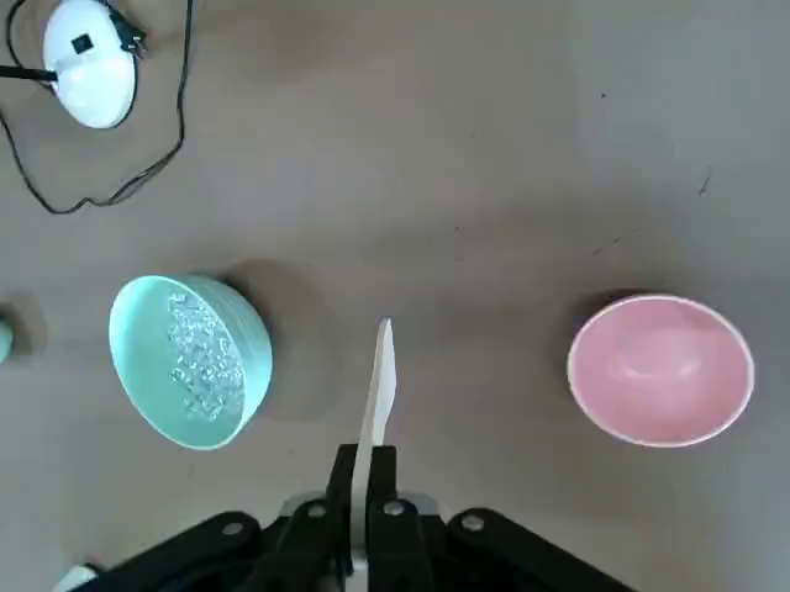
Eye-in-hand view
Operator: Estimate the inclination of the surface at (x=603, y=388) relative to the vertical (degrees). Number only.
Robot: 26
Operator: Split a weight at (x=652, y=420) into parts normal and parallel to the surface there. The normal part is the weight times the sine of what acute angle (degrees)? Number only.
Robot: 28
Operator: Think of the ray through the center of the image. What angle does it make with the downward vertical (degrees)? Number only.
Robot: 30
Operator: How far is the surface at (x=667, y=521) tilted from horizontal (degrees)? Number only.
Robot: 0
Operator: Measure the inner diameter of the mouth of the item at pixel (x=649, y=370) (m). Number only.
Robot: 0.11
